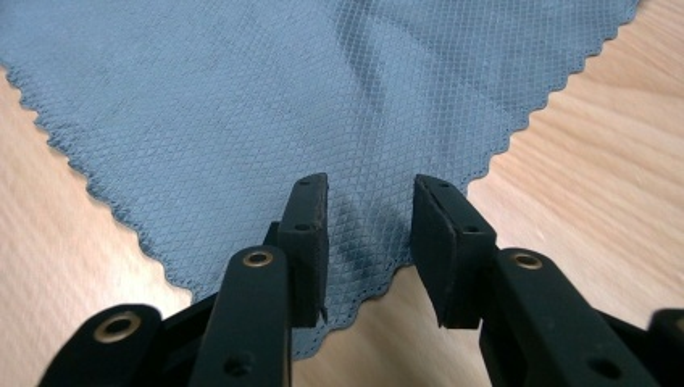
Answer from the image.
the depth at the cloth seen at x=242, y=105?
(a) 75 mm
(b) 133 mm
b
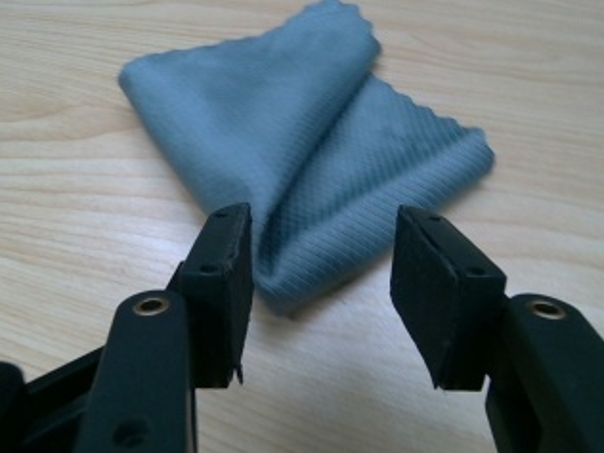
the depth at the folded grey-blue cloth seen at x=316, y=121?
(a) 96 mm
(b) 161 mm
b
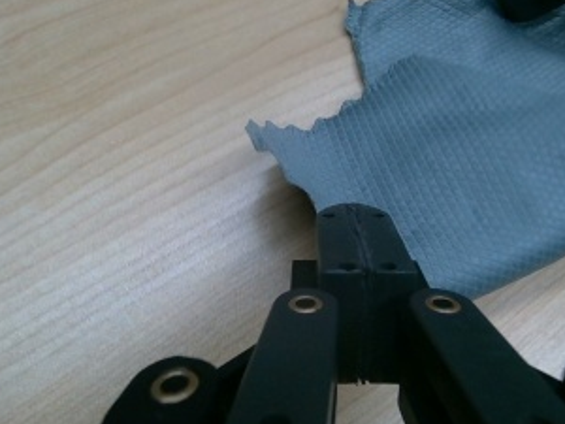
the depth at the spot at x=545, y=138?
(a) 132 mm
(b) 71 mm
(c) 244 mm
a
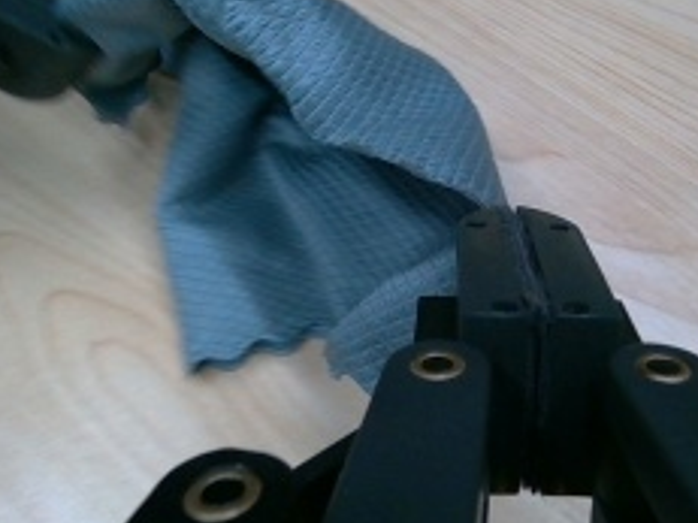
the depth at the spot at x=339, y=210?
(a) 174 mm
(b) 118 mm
a
